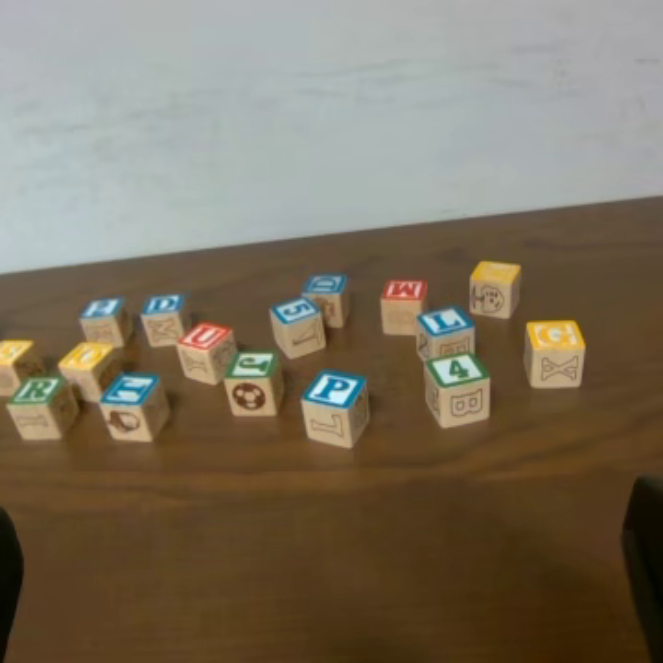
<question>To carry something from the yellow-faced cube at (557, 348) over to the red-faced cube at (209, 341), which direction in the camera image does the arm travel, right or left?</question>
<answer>Left.</answer>
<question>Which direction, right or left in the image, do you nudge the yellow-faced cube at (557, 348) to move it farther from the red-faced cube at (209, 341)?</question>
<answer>Right.</answer>
